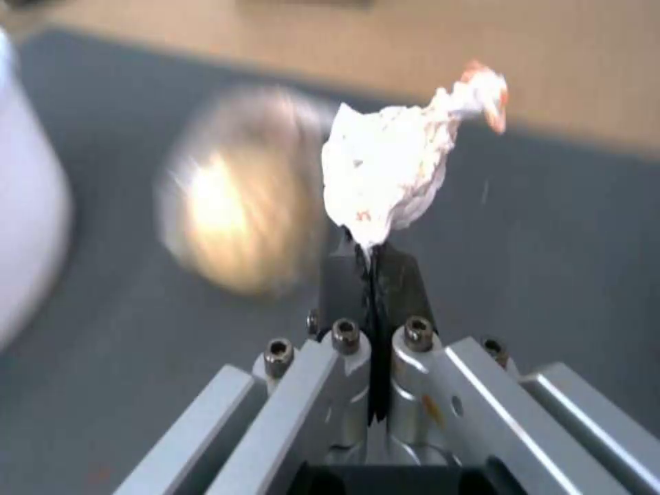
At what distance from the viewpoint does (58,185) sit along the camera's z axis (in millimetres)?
252

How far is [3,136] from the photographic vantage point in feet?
0.650

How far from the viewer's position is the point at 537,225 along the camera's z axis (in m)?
0.215

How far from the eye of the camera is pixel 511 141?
0.252 meters

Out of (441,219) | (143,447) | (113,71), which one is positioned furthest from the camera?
(113,71)

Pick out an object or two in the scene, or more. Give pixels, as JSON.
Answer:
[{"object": "crumpled white tissue", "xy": [395, 171]}]

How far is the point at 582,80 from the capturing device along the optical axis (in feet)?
0.919

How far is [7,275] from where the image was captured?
21.1cm

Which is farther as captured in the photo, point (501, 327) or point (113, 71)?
point (113, 71)

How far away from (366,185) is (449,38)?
10.93 inches

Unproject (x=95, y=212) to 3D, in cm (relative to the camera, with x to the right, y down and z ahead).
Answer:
(-18.9, -2.1, 26.5)

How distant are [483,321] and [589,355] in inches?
2.06

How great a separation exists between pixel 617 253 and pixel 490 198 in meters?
0.075

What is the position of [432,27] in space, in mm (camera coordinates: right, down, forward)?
(106, -174, 350)

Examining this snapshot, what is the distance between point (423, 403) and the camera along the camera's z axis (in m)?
0.094

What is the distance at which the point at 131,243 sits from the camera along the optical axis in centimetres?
24.5

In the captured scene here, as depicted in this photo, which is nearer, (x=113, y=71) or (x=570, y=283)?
(x=570, y=283)

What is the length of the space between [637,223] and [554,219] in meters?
0.047
